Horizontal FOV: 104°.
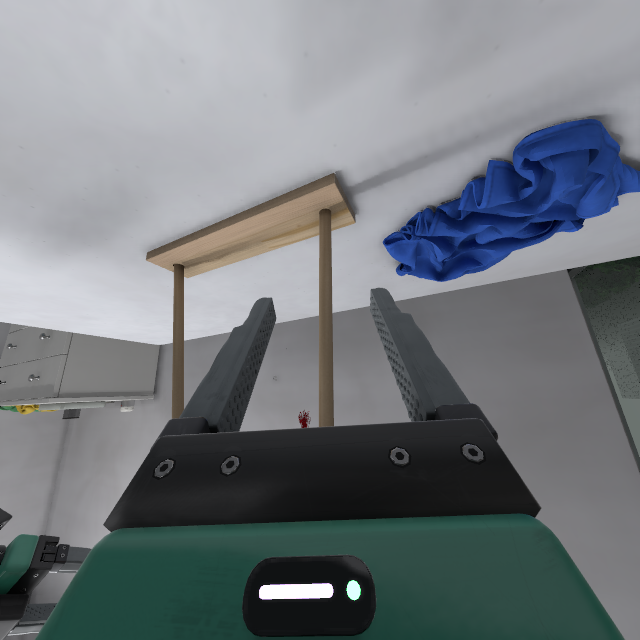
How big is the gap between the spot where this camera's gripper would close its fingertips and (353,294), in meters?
0.41

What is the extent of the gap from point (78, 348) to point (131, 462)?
2.387 ft

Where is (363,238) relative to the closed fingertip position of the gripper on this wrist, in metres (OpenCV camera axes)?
(0.062, -0.108, 0.194)

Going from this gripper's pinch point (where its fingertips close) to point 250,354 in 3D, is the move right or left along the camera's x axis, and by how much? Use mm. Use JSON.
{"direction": "left", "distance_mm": 33}

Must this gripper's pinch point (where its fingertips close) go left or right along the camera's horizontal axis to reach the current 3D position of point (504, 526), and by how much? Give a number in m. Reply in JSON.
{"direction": "right", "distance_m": 0.029}

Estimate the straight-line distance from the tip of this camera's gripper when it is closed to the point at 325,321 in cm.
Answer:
7.6

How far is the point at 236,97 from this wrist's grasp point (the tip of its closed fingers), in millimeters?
167

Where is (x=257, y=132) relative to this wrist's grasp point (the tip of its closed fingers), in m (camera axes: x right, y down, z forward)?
(-0.054, -0.146, 0.041)

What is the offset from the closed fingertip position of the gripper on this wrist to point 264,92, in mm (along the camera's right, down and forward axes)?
(-42, -155, 14)

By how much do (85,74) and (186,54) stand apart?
7.2 centimetres

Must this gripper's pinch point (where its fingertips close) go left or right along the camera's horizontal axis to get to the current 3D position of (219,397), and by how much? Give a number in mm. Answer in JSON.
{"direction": "left", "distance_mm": 37}

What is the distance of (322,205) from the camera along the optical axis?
275 millimetres

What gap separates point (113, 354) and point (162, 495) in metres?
1.67

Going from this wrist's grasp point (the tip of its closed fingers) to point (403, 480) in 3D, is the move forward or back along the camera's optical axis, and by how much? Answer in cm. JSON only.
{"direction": "back", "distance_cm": 11.9}

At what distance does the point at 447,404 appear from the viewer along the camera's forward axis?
76 millimetres

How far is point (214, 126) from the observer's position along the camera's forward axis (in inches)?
7.98

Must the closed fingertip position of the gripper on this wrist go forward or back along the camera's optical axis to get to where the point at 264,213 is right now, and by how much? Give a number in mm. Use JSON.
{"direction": "forward", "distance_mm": 114}

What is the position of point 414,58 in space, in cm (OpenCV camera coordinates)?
(6.3, -17.5, 16.7)

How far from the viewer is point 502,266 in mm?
469

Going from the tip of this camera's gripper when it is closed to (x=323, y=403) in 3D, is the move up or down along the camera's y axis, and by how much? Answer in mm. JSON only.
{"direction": "down", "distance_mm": 85}
